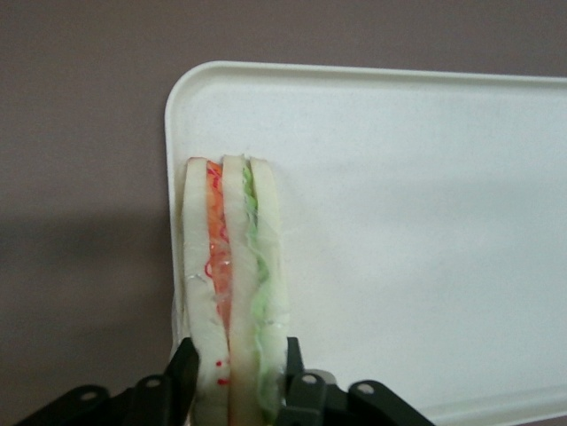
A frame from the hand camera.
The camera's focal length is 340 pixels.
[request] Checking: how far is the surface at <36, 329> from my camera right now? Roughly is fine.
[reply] Maybe 20 centimetres.
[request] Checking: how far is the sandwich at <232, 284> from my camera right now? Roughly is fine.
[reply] Maybe 15 centimetres.
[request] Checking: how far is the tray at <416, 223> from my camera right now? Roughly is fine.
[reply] Maybe 25 centimetres.
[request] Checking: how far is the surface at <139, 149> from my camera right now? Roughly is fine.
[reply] Maybe 21 centimetres.
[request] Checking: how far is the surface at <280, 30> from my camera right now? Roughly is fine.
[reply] Maybe 22 centimetres.
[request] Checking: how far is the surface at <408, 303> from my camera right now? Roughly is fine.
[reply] Maybe 25 centimetres.
